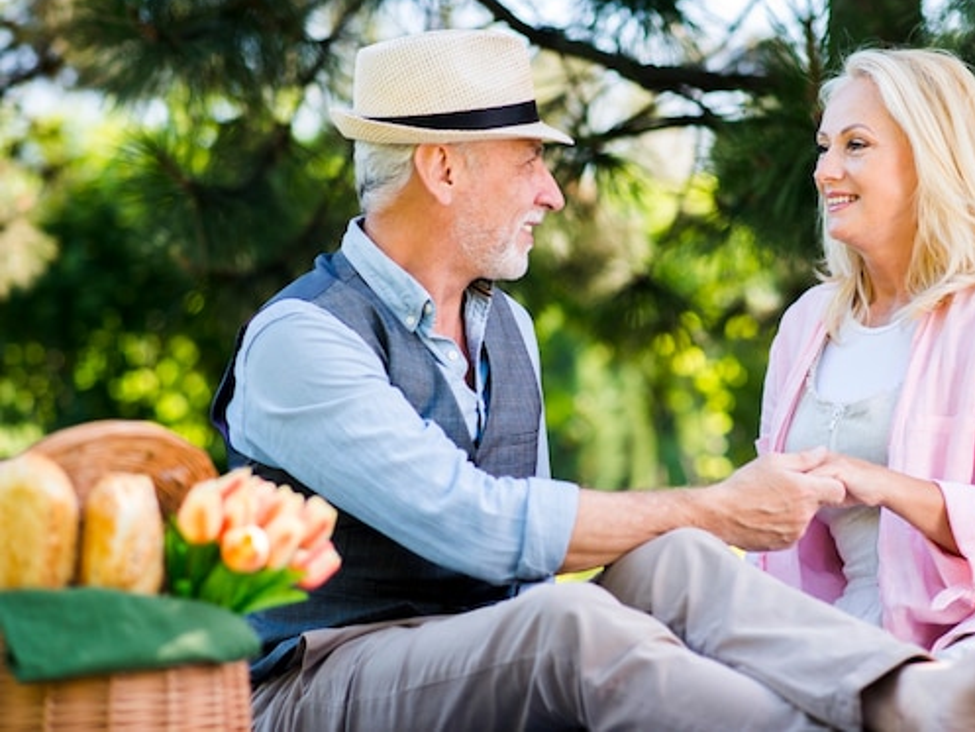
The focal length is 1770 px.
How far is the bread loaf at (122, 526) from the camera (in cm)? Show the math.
Edge pixels: (122, 472), (122, 590)
Actual span ≈ 13.2 cm
Span in pixels = 590 - 472 = 118 px
Distance = focal length * actual span / span in pixels = 1770 * 13.2 / 118 = 198.0 cm
